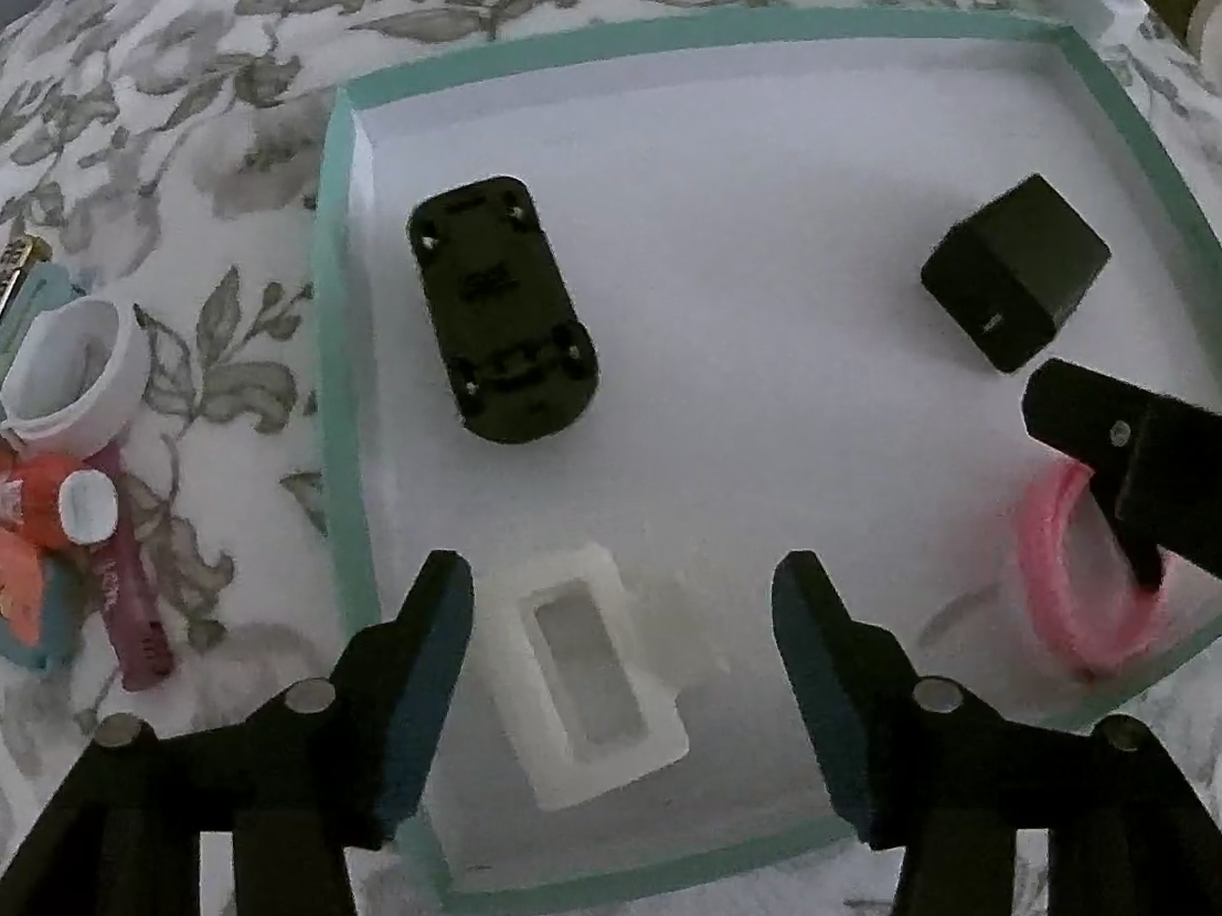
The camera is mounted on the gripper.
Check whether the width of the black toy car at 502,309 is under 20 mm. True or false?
false

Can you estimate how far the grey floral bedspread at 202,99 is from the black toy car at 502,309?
19.5 cm

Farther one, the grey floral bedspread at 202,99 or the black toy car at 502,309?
the grey floral bedspread

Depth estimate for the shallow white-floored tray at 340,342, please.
16.8 cm

